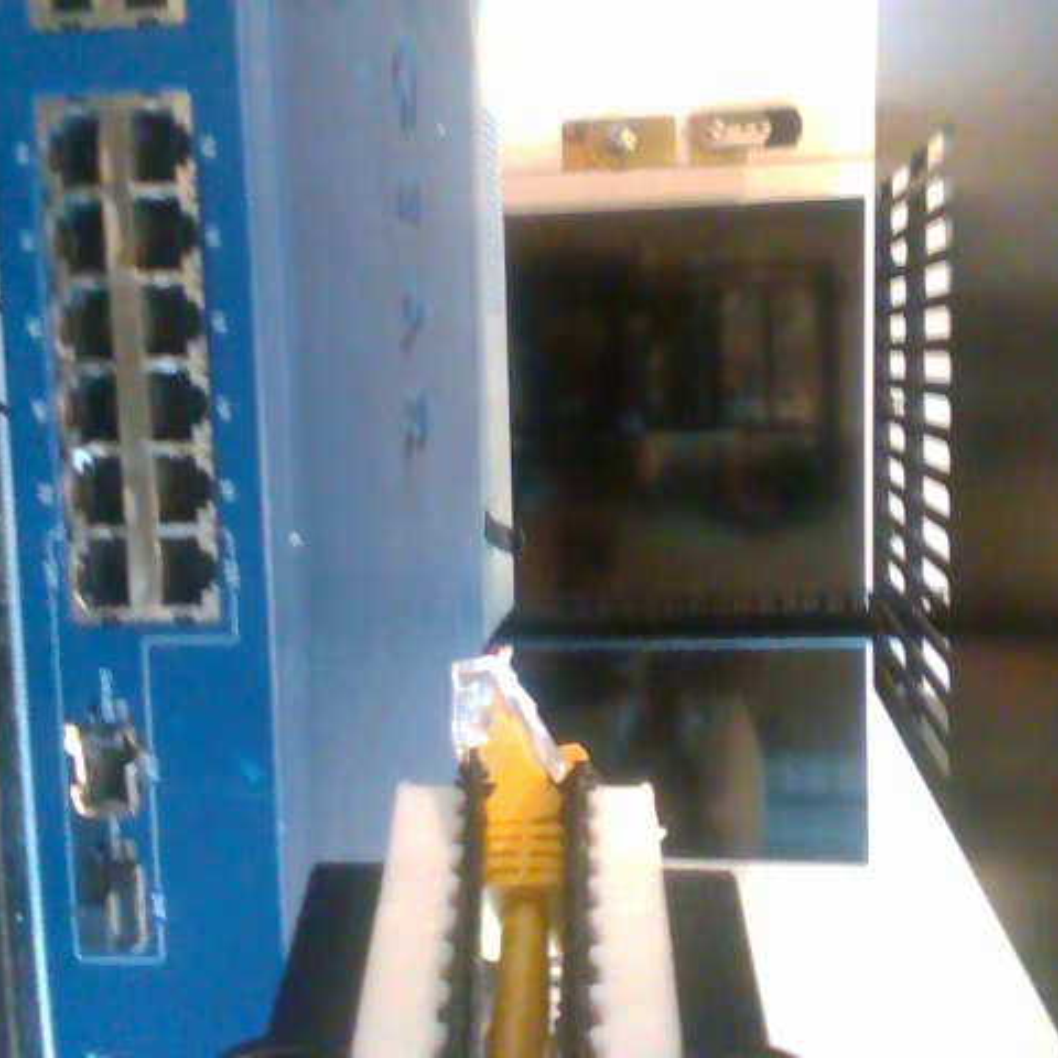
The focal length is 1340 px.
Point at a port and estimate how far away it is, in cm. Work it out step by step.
Location: (173, 314)
Edge pixels: (173, 285), (173, 355)
Span in pixels = 355 − 285 = 70 px
Physical span ≈ 1.2 cm
Depth = focal length × physical span ÷ span in pixels = 1340 × 1.2 ÷ 70 = 23.0 cm
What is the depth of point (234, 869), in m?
0.236
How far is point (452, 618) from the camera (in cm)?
40.6
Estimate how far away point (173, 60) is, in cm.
21.9
